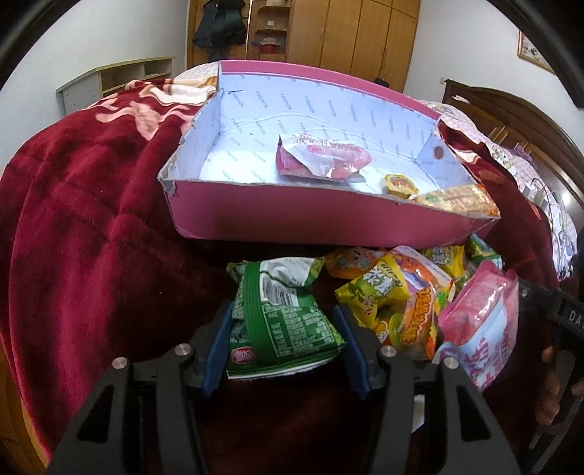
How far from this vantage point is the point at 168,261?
11.2cm

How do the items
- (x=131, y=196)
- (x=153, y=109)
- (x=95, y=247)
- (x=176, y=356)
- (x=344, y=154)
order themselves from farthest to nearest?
(x=153, y=109)
(x=344, y=154)
(x=131, y=196)
(x=95, y=247)
(x=176, y=356)

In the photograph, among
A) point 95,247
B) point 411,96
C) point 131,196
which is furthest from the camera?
point 411,96

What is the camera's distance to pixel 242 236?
137 millimetres

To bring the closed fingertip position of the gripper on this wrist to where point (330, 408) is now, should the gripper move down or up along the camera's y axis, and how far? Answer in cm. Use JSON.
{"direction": "down", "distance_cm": 3.9}

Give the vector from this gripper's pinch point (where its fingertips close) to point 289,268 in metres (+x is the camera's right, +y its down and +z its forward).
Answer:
(0.004, -0.025, -0.019)

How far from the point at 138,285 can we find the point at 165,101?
0.439m

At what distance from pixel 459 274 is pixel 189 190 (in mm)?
187

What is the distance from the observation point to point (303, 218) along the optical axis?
4.91 inches

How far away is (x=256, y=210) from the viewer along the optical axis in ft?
0.389

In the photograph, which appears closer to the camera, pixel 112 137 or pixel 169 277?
pixel 169 277

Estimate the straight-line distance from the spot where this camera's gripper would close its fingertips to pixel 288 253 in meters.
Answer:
0.035

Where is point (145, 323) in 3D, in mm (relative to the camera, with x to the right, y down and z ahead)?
(-64, 35, 87)

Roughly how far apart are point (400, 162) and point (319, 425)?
0.298 metres

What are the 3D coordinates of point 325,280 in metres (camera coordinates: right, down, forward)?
(0.026, 0.019, 0.134)

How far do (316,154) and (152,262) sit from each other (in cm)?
12.8

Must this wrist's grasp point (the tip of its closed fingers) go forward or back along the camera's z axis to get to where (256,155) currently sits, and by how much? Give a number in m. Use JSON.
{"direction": "forward", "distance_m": 0.074}

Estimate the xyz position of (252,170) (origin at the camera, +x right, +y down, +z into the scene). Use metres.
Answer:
(-0.026, -0.070, 0.187)

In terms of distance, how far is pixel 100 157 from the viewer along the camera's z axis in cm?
13.9

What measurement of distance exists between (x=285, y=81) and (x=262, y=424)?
27.6 centimetres

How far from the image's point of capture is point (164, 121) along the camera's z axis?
21.3 centimetres

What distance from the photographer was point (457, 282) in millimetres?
123

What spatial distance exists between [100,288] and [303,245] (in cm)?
12.5

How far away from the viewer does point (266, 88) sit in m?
0.192

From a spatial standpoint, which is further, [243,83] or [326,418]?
[243,83]

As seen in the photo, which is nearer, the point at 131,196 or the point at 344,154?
the point at 131,196

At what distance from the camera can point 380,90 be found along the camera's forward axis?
7.39 inches
